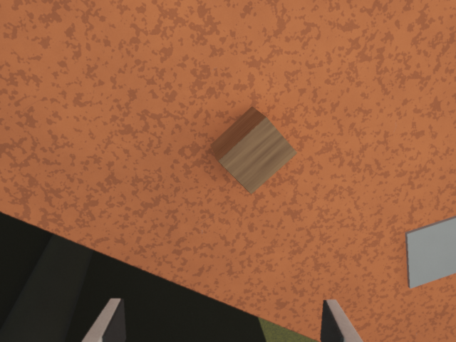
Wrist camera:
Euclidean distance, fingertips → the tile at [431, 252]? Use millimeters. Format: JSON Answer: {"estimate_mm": 298}
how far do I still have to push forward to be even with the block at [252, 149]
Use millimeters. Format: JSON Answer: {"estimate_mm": 112}
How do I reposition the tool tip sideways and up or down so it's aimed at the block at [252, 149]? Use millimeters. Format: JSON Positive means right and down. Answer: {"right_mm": 19, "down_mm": -50}
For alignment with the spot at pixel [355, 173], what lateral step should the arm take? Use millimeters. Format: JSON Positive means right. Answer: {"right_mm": 116}
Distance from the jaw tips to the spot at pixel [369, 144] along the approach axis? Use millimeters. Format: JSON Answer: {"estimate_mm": 173}
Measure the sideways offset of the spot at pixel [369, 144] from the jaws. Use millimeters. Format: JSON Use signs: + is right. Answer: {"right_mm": 125}
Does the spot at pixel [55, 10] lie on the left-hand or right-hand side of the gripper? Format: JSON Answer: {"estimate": "left"}
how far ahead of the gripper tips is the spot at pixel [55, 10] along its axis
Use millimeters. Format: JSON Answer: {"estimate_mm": 119}
